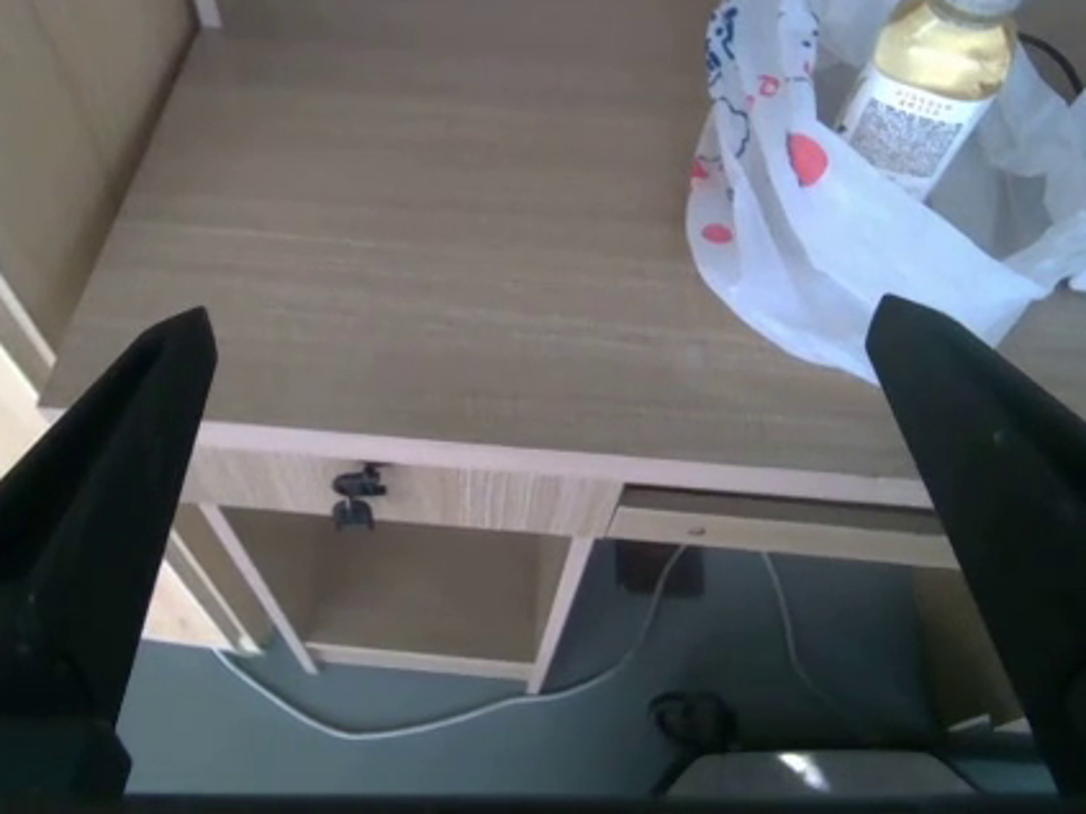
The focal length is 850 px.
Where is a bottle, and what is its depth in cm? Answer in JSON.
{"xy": [935, 73], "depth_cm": 39.3}
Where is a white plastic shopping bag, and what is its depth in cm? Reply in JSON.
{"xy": [815, 240], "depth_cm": 42.7}
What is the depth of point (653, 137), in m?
0.553
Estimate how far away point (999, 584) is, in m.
0.098
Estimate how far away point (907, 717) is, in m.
1.008
